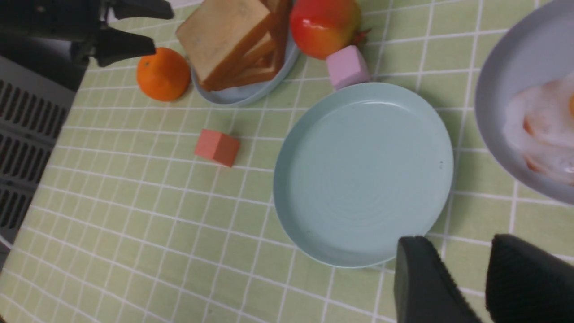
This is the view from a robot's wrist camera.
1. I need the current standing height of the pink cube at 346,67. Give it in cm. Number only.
3.7
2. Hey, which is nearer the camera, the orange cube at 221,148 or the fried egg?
fried egg
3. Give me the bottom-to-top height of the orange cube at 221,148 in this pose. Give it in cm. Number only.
3.6
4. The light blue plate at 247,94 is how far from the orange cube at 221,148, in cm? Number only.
8.8
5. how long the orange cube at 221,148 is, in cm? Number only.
4.9
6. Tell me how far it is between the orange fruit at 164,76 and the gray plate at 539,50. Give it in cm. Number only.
45.5
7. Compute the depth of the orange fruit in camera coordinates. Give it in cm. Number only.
57.5
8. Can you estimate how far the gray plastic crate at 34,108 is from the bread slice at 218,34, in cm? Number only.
70.2
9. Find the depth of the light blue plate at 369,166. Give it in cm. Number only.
40.6
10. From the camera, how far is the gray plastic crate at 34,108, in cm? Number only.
96.7
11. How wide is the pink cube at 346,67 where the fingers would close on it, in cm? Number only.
3.8
